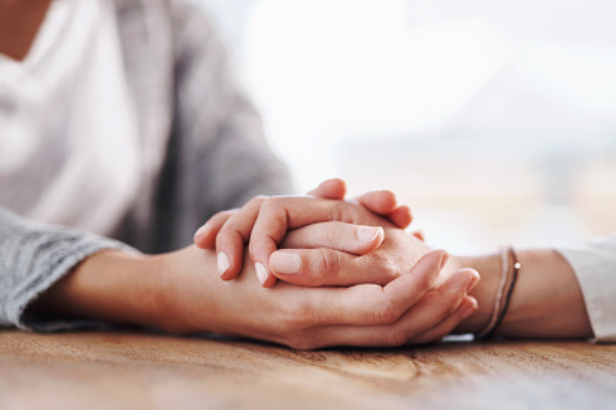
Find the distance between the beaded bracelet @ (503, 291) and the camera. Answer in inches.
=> Around 22.0 inches.
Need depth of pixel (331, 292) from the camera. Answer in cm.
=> Roughly 50.2 centimetres.
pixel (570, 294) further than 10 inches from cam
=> Yes
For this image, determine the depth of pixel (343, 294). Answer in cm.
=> Depth: 50.0 centimetres.
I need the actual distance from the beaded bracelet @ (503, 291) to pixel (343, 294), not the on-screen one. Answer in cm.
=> roughly 11.0 centimetres
